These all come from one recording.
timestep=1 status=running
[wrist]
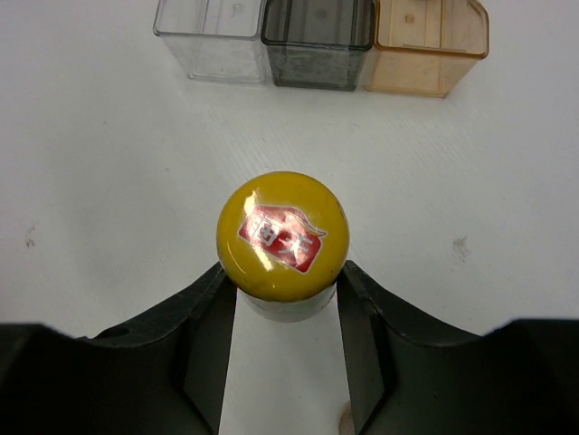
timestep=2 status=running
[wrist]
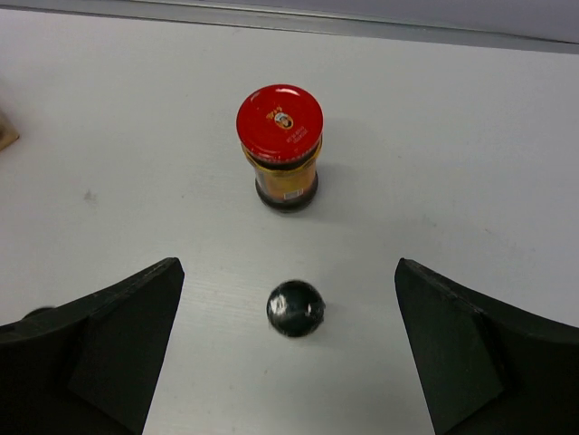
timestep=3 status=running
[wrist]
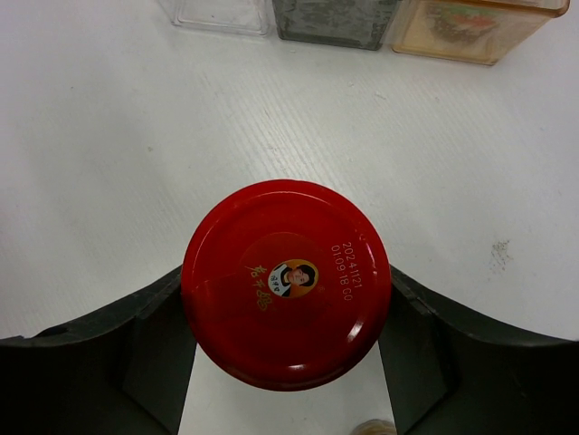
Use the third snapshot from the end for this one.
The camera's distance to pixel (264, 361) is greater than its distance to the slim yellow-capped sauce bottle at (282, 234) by 171 mm.
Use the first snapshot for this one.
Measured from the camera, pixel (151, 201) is 300 mm away.
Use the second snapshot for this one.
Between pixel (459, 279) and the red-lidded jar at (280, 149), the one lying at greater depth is pixel (459, 279).
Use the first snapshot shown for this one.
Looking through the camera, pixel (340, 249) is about 104 mm away.
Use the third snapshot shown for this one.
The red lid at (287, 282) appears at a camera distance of 108 mm.
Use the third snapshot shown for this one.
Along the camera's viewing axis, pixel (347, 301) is 107 mm out.
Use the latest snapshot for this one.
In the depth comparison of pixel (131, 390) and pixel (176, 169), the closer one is pixel (131, 390).
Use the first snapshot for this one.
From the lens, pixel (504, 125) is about 305 mm away.
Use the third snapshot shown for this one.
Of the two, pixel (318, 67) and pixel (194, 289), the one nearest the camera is pixel (194, 289).
